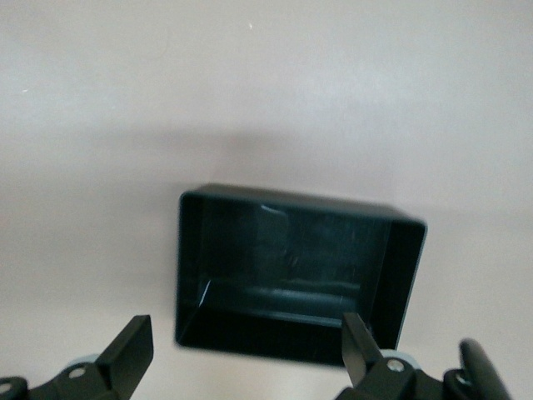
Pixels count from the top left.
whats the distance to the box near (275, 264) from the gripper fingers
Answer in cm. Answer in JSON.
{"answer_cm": 37}

